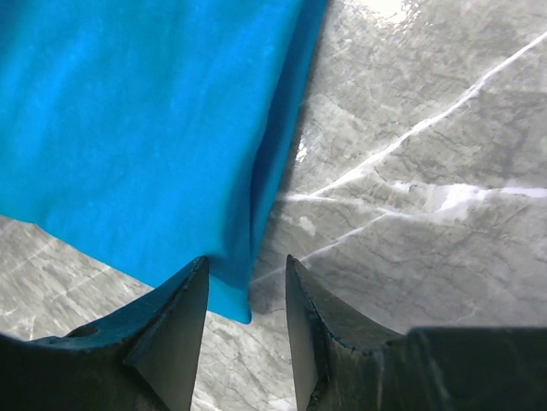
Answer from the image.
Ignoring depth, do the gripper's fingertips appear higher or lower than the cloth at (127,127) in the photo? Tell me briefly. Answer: In the photo, the gripper's fingertips appear lower than the cloth at (127,127).
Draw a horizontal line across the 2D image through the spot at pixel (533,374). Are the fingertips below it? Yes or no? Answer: No.
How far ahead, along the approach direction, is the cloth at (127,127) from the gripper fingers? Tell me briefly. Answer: Roughly 0.054 metres.
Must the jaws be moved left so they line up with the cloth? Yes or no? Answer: yes
